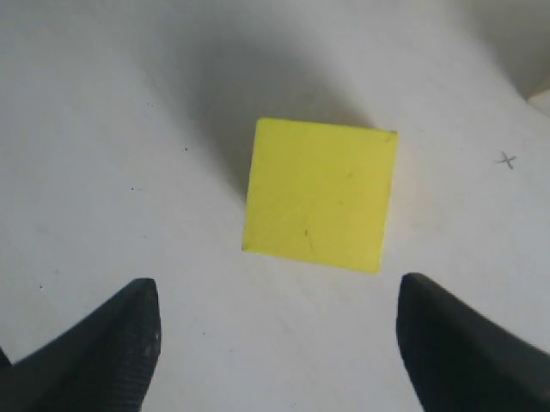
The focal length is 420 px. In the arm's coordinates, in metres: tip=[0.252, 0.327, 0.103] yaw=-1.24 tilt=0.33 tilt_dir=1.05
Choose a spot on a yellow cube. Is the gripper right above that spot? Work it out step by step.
Yellow cube: pixel (316, 194)
Spot straight below the gripper: (306, 255)
Offset right in the image ≈ 0.004 m
Offset up in the image ≈ 0.026 m
Image right, in the arm's axes = (cos(yaw), sin(yaw)) = (cos(-1.24), sin(-1.24)) = (0.325, -0.946)
Image up, in the arm's axes = (-sin(yaw), cos(yaw)) = (0.946, 0.325)
Move = offset right × image right + offset up × image up = 0.004 × (0.325, -0.946) + 0.026 × (0.946, 0.325) = (0.026, 0.005) m
Target = tip + move = (0.252, 0.327) + (0.026, 0.005) = (0.278, 0.332) m
Distance to move = √(0.026² + 0.005²) = 0.026 m
Lined up (within 0.02 m)? 0.026 ≥ 0.02, so no
